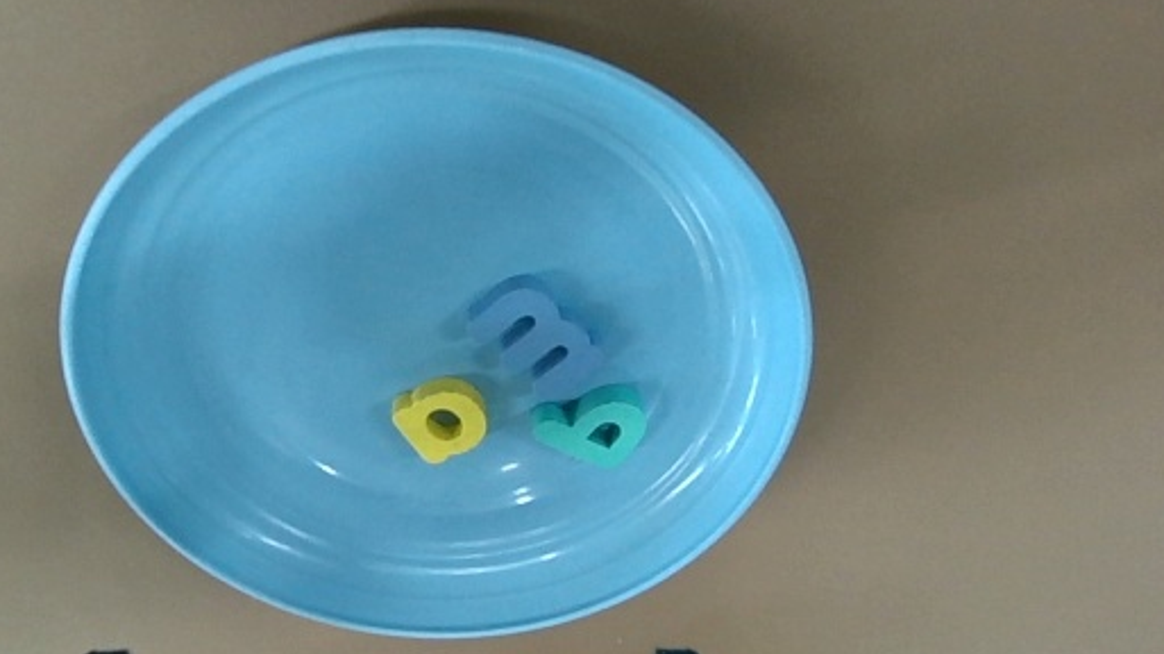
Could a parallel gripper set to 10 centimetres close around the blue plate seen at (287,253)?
No.

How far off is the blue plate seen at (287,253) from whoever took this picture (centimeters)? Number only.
23.2

